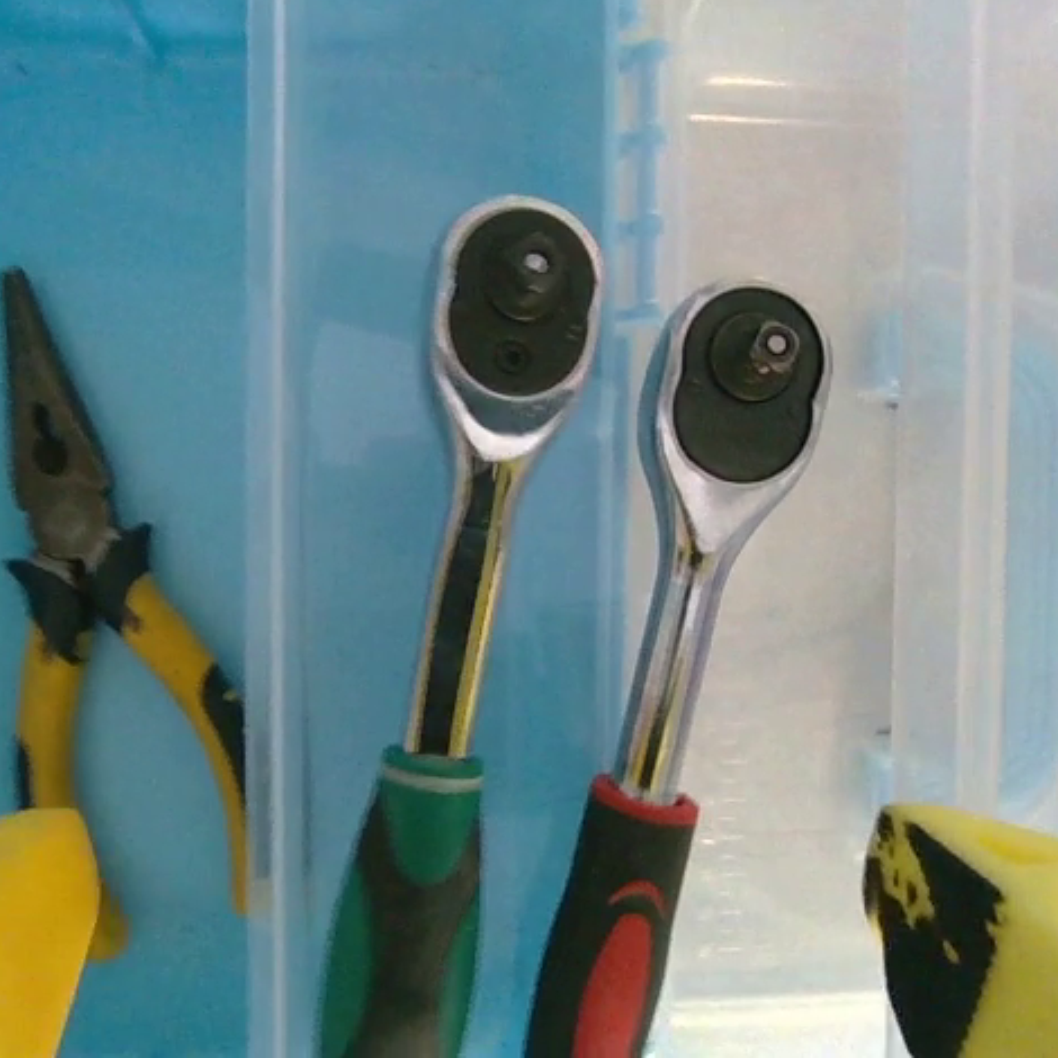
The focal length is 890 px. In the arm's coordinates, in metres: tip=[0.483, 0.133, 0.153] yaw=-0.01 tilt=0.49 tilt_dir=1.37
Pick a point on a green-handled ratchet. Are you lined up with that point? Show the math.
Green-handled ratchet: at (476, 653)
Going straight down, the gripper lands at: (448, 753)
Gap right in the picture ≈ 0.004 m
Gap up in the picture ≈ 0.015 m
Picture right, in the arm's axes = (cos(yaw), sin(yaw)) = (cos(-0.01), sin(-0.01)) = (1.000, -0.010)
Picture up, in the arm's axes = (-sin(yaw), cos(yaw)) = (0.010, 1.000)
Move = gap right × picture right + gap up × picture up = 0.004 × (1.000, -0.010) + 0.015 × (0.010, 1.000) = (0.004, 0.015) m
New position = tip + move = (0.483, 0.133) + (0.004, 0.015) = (0.487, 0.148) m
Distance to move = √(0.004² + 0.015²) = 0.016 m
Lined up (within 0.02 m)? 0.016 < 0.02, so yes
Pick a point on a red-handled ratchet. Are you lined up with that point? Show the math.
Red-handled ratchet: at (683, 653)
Going straight down, the gripper lands at: (448, 753)
Gap right in the picture ≈ 0.037 m
Gap up in the picture ≈ 0.014 m
Picture right, in the arm's axes = (cos(yaw), sin(yaw)) = (cos(-0.01), sin(-0.01)) = (1.000, -0.010)
Picture up, in the arm's axes = (-sin(yaw), cos(yaw)) = (0.010, 1.000)
Move = gap right × picture right + gap up × picture up = 0.037 × (1.000, -0.010) + 0.014 × (0.010, 1.000) = (0.037, 0.014) m
New position = tip + move = (0.483, 0.133) + (0.037, 0.014) = (0.520, 0.147) m
Distance to move = √(0.037² + 0.014²) = 0.040 m
Lined up (within 0.02 m)? 0.040 ≥ 0.02, so no
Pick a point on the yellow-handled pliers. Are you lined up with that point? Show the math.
Yellow-handled pliers: at (55, 674)
Going straight down, the gripper lands at: (448, 753)
Gap right in the picture ≈ -0.086 m
Gap up in the picture ≈ 0.003 m
Picture right, in the arm's axes = (cos(yaw), sin(yaw)) = (cos(-0.01), sin(-0.01)) = (1.000, -0.010)
Picture up, in the arm's axes = (-sin(yaw), cos(yaw)) = (0.010, 1.000)
Move = gap right × picture right + gap up × picture up = -0.086 × (1.000, -0.010) + 0.003 × (0.010, 1.000) = (-0.086, 0.004) m
New position = tip + move = (0.483, 0.133) + (-0.086, 0.004) = (0.397, 0.137) m
Distance to move = √((-0.086)² + 0.004²) = 0.086 m
Lined up (within 0.02 m)? 0.086 ≥ 0.02, so no
